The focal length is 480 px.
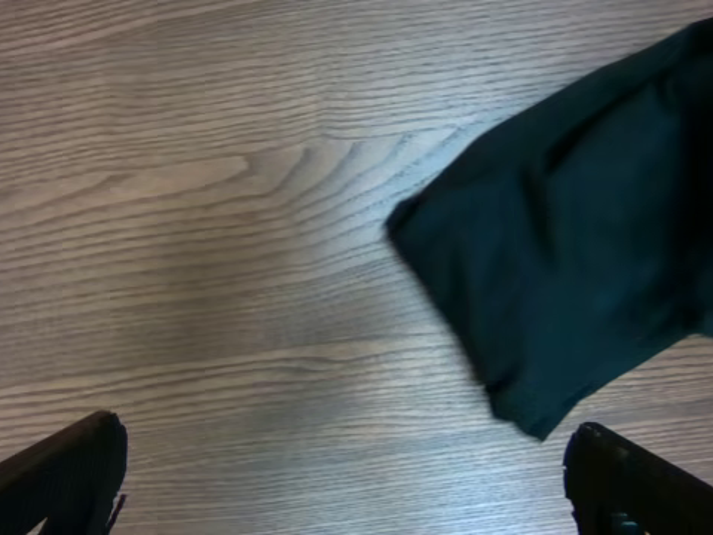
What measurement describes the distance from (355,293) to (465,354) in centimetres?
8.0

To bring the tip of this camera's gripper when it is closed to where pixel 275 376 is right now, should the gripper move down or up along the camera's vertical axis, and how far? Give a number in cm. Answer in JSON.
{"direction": "down", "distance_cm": 3.5}

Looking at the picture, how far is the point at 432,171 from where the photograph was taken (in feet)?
0.979

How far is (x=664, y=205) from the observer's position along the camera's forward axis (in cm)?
30.4

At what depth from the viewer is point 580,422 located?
1.031ft

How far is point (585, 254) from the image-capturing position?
0.304 metres

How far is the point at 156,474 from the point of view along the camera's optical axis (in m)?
0.309

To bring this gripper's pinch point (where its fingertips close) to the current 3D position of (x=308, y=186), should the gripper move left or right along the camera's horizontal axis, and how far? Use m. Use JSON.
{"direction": "left", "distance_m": 0.027}

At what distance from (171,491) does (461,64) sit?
0.326 meters

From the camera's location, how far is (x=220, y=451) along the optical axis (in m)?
0.309

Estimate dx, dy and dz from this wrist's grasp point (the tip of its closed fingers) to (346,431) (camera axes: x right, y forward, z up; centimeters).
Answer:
(-0.4, 21.5, -7.2)

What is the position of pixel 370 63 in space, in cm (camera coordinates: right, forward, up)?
(0.9, 29.2, 12.4)

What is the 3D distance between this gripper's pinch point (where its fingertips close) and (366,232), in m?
0.213

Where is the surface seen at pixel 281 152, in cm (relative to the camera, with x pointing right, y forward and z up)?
(-4.6, 29.5, 7.0)

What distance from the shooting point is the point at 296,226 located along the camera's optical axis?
29.9 centimetres

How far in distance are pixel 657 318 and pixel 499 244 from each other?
0.370ft

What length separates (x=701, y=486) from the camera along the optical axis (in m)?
0.067

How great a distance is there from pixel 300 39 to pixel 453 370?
22.6 cm

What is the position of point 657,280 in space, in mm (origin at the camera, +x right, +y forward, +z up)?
(191, 307, -8)

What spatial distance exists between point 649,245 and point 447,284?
13.1cm

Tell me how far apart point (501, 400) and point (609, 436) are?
0.785 feet

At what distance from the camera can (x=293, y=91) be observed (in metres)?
0.292
